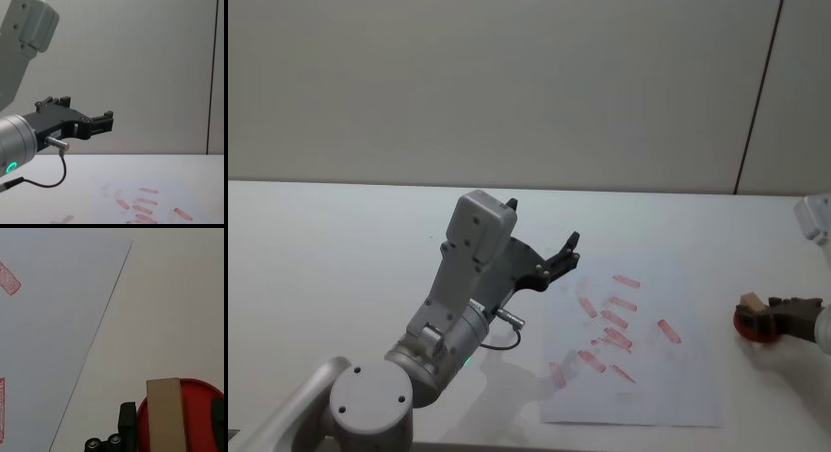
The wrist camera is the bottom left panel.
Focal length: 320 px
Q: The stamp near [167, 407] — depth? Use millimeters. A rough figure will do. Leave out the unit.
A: 159
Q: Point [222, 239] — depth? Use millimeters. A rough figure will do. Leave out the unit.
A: 241
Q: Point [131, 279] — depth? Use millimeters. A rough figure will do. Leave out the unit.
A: 244
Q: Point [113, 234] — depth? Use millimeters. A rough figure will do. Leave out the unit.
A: 261
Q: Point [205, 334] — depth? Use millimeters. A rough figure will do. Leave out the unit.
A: 218
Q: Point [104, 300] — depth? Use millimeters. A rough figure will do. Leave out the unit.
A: 241
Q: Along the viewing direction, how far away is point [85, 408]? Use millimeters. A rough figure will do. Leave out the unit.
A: 214
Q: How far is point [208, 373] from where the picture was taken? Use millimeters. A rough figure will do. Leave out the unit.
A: 208
